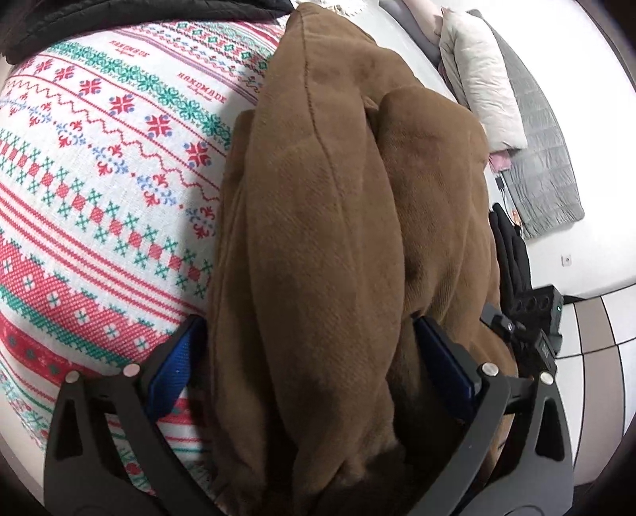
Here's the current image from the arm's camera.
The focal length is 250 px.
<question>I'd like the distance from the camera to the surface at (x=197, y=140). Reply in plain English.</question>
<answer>Seen from the camera, the surface at (x=197, y=140) lies at a depth of 111 mm.</answer>
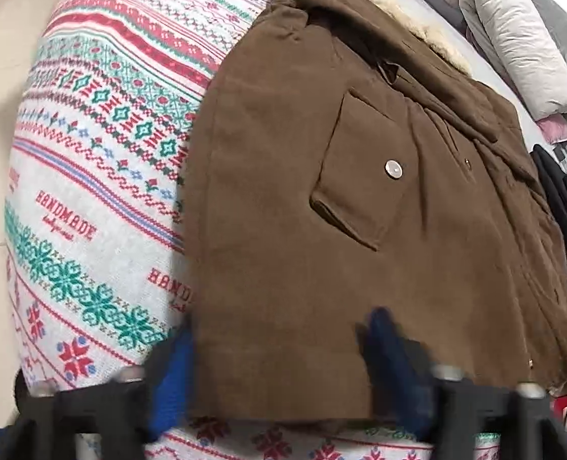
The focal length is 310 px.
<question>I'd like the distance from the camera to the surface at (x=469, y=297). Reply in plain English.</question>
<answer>Seen from the camera, the surface at (x=469, y=297) lies at a depth of 181 mm.</answer>
